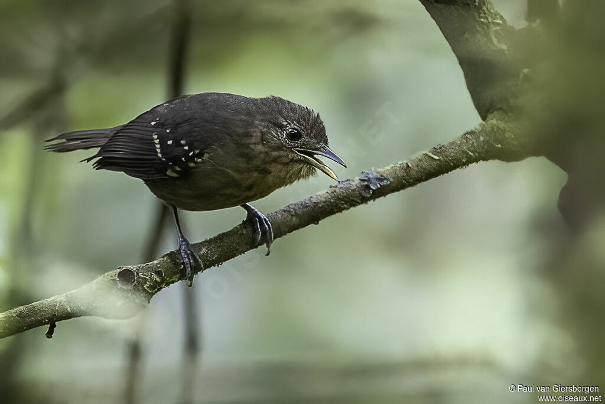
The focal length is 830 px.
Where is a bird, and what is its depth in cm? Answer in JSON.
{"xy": [211, 155], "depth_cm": 36.2}
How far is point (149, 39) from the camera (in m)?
0.391
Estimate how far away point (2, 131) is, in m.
0.387
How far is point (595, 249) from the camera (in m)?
0.317
